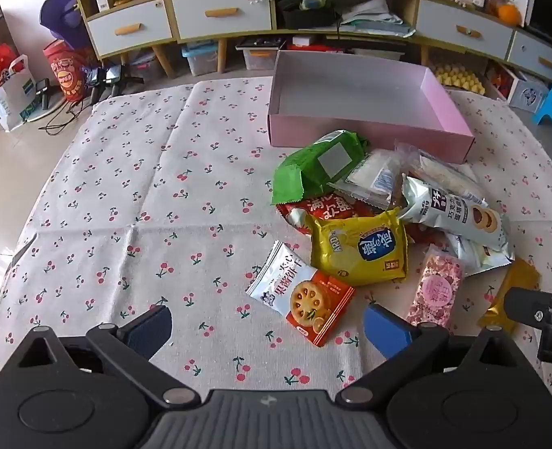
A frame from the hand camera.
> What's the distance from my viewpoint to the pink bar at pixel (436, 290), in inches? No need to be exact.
8 inches
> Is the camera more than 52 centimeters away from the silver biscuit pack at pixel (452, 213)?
no
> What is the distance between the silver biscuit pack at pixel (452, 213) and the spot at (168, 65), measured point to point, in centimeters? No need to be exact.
127 centimeters
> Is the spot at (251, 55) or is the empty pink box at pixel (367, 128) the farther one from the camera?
the spot at (251, 55)
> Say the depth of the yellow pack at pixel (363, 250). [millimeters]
229 millimeters
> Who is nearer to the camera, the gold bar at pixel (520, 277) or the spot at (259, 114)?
the gold bar at pixel (520, 277)
